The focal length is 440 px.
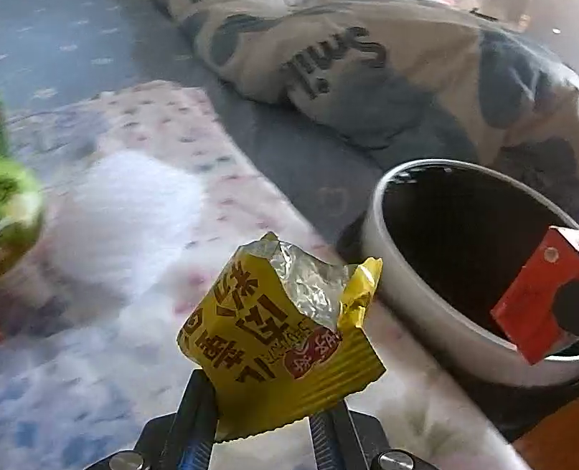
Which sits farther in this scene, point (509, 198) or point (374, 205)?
point (509, 198)

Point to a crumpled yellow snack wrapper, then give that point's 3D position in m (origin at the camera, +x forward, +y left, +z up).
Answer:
(280, 343), at (0.091, 0.002, -0.023)

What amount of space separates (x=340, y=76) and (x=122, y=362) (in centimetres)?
38.9

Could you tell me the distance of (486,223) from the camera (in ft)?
1.189

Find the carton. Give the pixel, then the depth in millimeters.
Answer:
(531, 301), 144 millimeters

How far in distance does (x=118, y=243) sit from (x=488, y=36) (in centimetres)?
48.4

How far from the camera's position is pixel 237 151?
0.348 m

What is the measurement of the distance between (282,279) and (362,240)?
196 millimetres

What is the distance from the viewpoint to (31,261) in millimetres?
192

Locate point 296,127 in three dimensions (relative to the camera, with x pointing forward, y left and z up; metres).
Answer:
(0.527, -0.009, 0.130)

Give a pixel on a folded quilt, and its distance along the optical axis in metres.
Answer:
(388, 64), 0.464 metres

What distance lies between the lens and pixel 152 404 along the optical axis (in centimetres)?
17.1

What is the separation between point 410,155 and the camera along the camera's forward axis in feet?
1.572

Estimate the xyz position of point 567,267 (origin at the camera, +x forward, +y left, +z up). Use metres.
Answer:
(0.134, -0.099, -0.010)

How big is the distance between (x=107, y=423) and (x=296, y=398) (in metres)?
0.110

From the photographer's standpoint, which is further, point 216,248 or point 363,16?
point 363,16

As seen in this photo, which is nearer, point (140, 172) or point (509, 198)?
point (140, 172)

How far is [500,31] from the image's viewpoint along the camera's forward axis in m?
0.480

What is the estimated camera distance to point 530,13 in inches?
31.29

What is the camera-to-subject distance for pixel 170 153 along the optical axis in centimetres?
32.7
